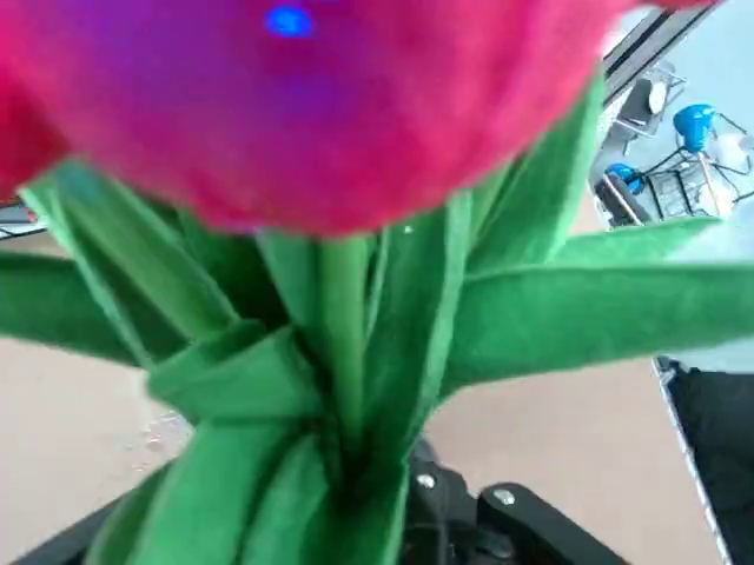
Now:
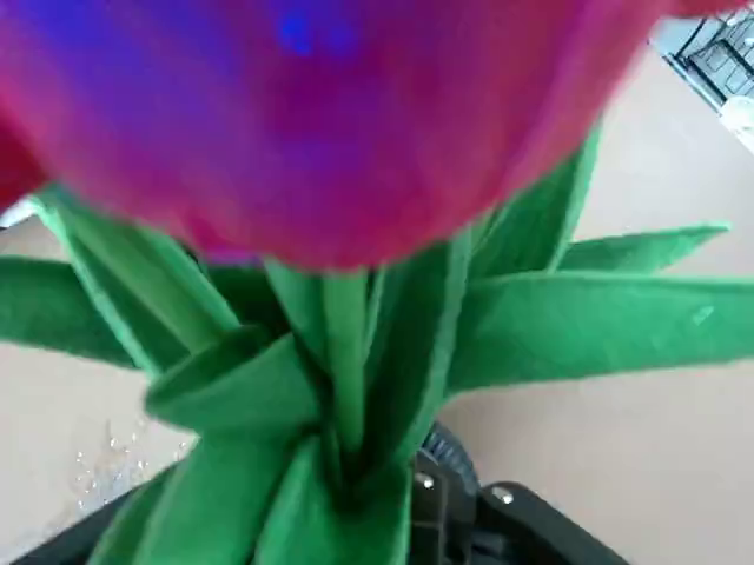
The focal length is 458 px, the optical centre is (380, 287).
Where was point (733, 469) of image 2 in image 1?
[558, 497]
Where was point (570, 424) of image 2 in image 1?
[480, 450]
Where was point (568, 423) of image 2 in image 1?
[479, 449]
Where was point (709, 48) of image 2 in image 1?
[666, 175]
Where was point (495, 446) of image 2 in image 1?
[433, 452]
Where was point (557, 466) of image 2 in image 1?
[465, 472]
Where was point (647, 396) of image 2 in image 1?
[527, 445]
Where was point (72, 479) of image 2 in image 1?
[158, 405]
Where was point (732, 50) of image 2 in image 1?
[680, 182]
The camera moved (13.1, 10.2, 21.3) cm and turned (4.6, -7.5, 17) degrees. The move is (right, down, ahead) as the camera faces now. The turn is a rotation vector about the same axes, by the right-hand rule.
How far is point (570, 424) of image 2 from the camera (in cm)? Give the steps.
Match in image 1: (480, 450)
Lens distortion: small
Without the rotation = (480, 450) rotated by (-4.6, 7.5, -17) degrees = (602, 452)
Disparity in x = 602 - 570 = 32 px
Pixels from centre = 602 - 380 = 222 px
Depth = (focal length × move right - pixels from centre × move ahead) / disparity = (458 × 13.1 - 222 × 21.3) / 32 = (5999.8 - 4728.6) / 32 = 1271.2 / 32 = 39.7 cm
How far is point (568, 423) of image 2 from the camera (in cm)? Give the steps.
Match in image 1: (479, 449)
Lens distortion: small
Without the rotation = (479, 449) rotated by (-4.6, 7.5, -17) degrees = (600, 451)
Disparity in x = 600 - 568 = 32 px
Pixels from centre = 600 - 380 = 220 px
Depth = (focal length × move right - pixels from centre × move ahead) / disparity = (458 × 13.1 - 220 × 21.3) / 32 = (5999.8 - 4686) / 32 = 1313.8 / 32 = 41.1 cm
